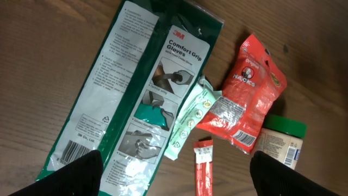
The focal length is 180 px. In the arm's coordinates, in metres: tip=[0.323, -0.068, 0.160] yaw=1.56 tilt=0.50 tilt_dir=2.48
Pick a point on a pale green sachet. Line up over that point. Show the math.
Pale green sachet: at (190, 116)
Spot straight below the gripper: (140, 117)
Error right in the image ~ 0.071 m
Error up in the image ~ -0.003 m
Image right, in the arm's axes = (cos(yaw), sin(yaw)) = (cos(1.56), sin(1.56)) = (0.011, 1.000)
Image up, in the arm's axes = (-sin(yaw), cos(yaw)) = (-1.000, 0.011)
Move = error right * image right + error up * image up = 0.071 * (0.011, 1.000) + (-0.003) * (-1.000, 0.011) = (0.004, 0.071) m
Goal = tip + move = (0.323, -0.068) + (0.004, 0.071) = (0.327, 0.003) m
Length of the move = sqrt(0.004**2 + 0.071**2) = 0.071 m
Lined up before moving (within 0.02 m)? 0.071 >= 0.02, so no
